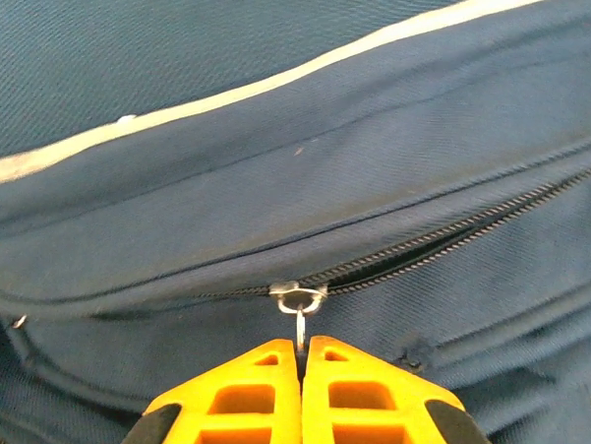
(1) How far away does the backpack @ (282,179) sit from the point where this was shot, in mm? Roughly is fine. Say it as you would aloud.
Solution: one hundred two millimetres
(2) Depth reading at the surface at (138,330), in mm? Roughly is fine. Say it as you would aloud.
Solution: one hundred twenty-three millimetres
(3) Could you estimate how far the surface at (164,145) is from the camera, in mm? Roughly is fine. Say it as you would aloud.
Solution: one hundred two millimetres
